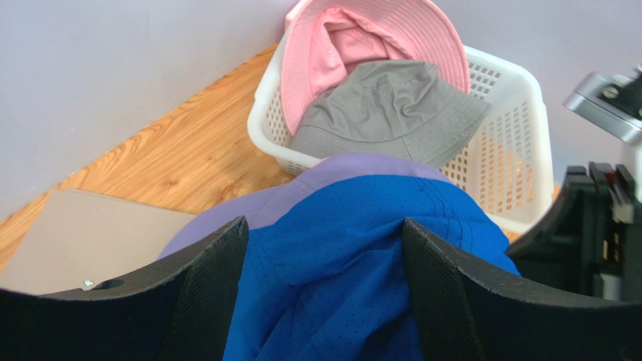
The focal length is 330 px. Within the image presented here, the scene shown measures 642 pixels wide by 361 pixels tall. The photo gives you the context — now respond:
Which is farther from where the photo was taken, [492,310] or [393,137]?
[393,137]

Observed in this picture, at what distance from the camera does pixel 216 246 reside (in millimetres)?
107

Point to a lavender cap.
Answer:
(339, 170)

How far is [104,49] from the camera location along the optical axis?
12.56 inches

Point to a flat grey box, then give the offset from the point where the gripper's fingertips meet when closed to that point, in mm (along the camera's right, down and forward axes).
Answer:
(83, 241), offset (-265, 44, 204)

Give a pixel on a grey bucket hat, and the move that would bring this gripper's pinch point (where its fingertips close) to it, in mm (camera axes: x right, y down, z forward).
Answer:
(391, 113), offset (94, -117, 308)

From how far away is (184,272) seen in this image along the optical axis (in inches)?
3.33

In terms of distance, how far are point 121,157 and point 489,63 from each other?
1.687 feet

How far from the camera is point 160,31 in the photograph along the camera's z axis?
0.357 m

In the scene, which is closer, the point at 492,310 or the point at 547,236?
the point at 492,310

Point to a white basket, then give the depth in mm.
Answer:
(519, 113), 450 mm

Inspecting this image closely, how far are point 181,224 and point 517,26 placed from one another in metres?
0.511

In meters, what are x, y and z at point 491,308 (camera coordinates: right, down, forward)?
(0.035, 0.026, 0.069)

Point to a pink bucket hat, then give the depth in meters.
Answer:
(361, 37), 0.448 meters

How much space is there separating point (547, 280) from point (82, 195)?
18.21 inches

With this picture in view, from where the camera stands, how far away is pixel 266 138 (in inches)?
13.25

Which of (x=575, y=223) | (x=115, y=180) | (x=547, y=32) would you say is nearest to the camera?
(x=575, y=223)

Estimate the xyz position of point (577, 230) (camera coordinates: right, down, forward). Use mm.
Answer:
(150, 28, 192)

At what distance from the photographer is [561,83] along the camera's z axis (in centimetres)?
45.3

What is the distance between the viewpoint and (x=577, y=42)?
415mm

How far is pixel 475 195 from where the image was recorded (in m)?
0.465
